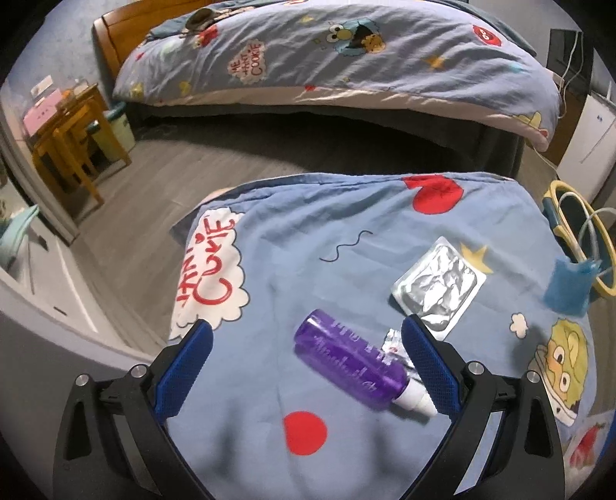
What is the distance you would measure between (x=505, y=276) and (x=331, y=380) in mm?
218

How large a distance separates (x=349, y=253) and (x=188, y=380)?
18.1 cm

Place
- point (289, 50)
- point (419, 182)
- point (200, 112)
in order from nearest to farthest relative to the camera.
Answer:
point (419, 182) → point (289, 50) → point (200, 112)

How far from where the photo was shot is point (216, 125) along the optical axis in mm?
901

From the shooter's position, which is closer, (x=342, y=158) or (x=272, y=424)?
(x=272, y=424)

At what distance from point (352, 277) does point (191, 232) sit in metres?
0.191

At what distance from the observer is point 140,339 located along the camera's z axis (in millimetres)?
415

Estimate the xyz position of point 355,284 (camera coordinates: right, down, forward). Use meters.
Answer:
(0.043, 0.027, 0.209)

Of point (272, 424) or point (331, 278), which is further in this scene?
point (331, 278)

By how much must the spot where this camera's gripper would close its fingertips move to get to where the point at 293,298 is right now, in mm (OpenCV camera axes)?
(-12, 3, 71)

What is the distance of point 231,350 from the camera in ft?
0.578

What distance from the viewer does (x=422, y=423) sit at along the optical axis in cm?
13.5

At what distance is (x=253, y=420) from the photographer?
14.4 cm

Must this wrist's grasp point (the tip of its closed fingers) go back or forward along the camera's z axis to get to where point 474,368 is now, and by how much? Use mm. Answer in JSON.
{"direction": "back", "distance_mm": 69}

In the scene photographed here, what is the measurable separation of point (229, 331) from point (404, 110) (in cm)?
56.8

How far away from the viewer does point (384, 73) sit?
15.53 inches

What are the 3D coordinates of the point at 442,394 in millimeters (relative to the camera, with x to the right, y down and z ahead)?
(48, 50, 64)

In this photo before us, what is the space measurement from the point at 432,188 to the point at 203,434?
350 millimetres

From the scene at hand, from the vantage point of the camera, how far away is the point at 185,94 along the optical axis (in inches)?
27.88

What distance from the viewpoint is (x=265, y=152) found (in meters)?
0.733

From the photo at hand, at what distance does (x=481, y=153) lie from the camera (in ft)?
1.350

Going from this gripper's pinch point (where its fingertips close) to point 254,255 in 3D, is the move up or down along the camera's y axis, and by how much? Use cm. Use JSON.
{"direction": "up", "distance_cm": 3.3}

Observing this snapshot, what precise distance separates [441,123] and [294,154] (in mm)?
457

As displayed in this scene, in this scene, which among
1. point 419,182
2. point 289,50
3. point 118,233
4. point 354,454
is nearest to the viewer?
point 354,454

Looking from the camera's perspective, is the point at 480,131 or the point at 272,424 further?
the point at 480,131

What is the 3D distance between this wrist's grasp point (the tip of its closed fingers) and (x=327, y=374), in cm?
6.9

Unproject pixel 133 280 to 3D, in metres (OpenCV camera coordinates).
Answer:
(-0.460, 0.071, 0.499)
